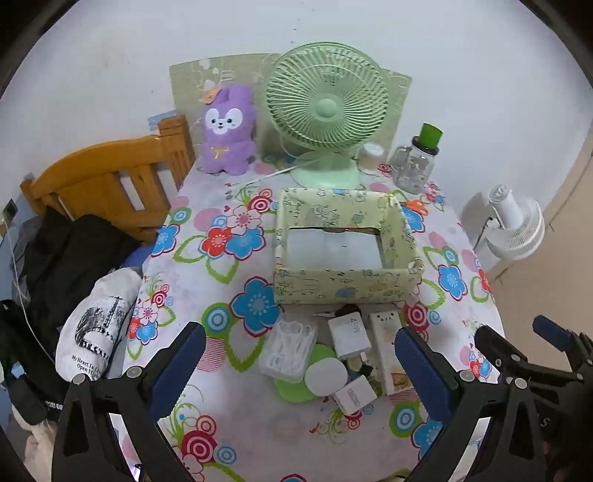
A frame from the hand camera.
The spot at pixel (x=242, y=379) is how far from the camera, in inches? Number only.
10.5
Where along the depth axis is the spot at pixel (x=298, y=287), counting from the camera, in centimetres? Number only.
28.4
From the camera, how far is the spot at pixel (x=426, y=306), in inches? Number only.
13.5
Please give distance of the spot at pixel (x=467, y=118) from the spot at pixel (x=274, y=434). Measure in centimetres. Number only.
86.7
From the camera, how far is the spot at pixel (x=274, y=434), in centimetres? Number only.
22.7
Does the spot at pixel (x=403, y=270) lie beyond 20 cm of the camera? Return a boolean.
True
